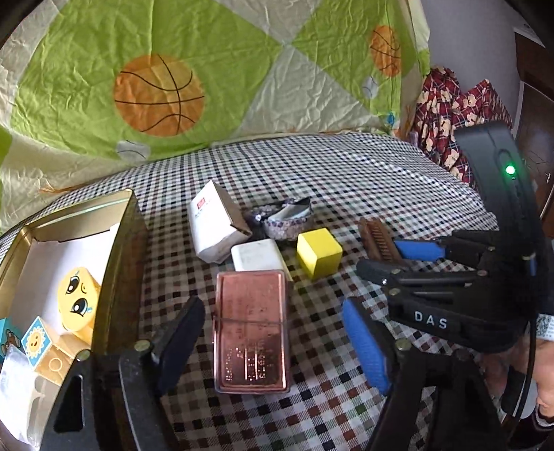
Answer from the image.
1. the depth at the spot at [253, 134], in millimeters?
Looks like 422 millimeters.
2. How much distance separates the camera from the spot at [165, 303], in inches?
Its depth is about 5.9 inches.
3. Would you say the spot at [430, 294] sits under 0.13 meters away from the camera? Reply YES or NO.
YES
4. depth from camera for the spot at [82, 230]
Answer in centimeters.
19.1 centimeters or so.
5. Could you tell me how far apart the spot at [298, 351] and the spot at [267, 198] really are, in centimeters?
Best guess: 18.4 centimeters.
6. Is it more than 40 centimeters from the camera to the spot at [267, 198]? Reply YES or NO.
NO
